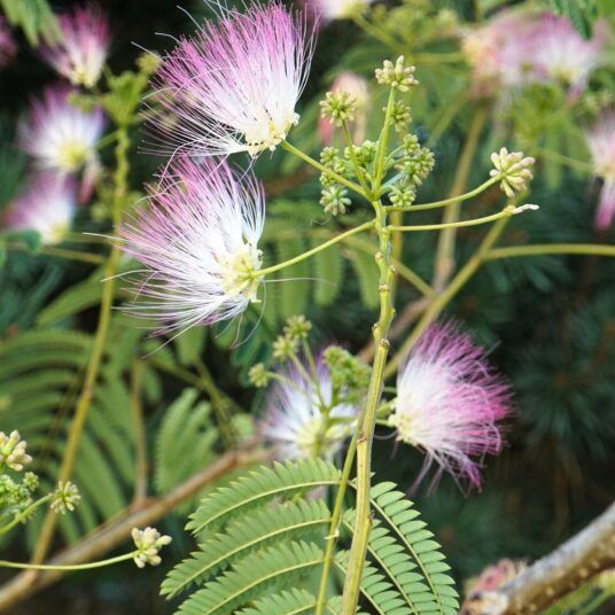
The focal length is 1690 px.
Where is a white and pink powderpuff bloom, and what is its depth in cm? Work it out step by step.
Position in the image: (196, 244)
Endpoints: (173, 329), (217, 162)
Size in pixels = √((217 − 173)² + (329 − 162)²) = 173 px
True size ≈ 4.5 cm
Distance = focal length × true size ÷ size in pixels = 1690 × 4.5 ÷ 173 = 44.0 cm
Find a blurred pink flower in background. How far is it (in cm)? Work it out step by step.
Position in the image: (450, 403)
Endpoints: (436, 324), (472, 485)
Size in pixels = √((472 − 436)² + (485 − 324)²) = 165 px
True size ≈ 4.9 cm
Distance = focal length × true size ÷ size in pixels = 1690 × 4.9 ÷ 165 = 50.2 cm
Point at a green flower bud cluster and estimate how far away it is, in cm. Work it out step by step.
Position in the image: (415, 18)
Endpoints: (371, 13), (458, 24)
Size in pixels = √((458 − 371)² + (24 − 13)²) = 88 px
True size ≈ 3.7 cm
Distance = focal length × true size ÷ size in pixels = 1690 × 3.7 ÷ 88 = 71.1 cm
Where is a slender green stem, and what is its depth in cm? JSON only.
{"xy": [365, 466], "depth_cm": 40.0}
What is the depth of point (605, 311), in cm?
97.5
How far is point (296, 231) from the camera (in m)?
0.676
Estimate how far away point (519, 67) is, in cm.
73.8
